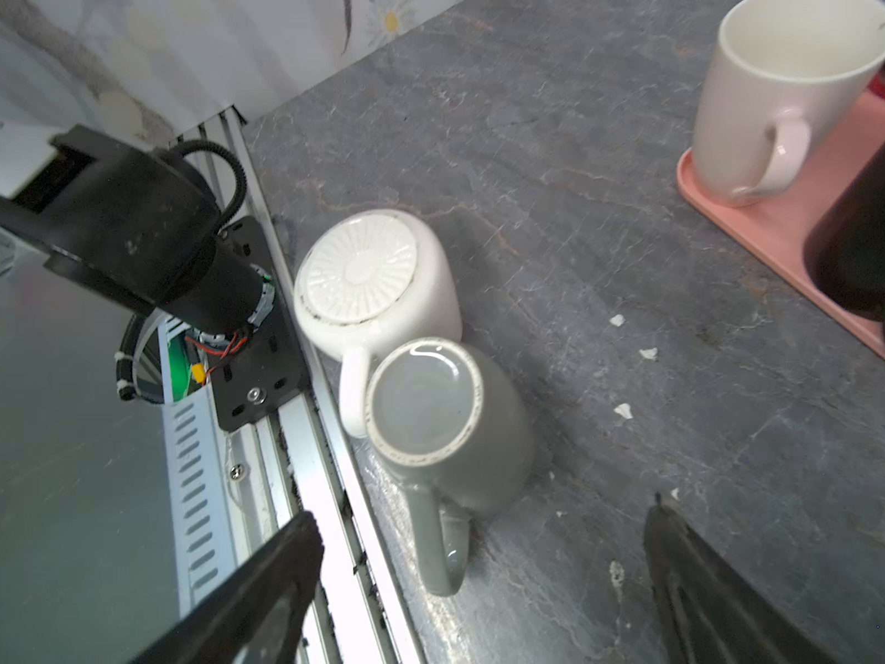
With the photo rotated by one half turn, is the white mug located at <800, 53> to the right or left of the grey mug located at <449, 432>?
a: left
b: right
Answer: a
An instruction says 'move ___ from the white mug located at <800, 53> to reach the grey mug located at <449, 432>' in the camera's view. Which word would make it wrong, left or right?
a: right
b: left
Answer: a
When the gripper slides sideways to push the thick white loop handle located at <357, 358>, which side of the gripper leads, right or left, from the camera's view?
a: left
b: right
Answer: a
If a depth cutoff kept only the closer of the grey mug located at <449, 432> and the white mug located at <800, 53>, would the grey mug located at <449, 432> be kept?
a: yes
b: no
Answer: a
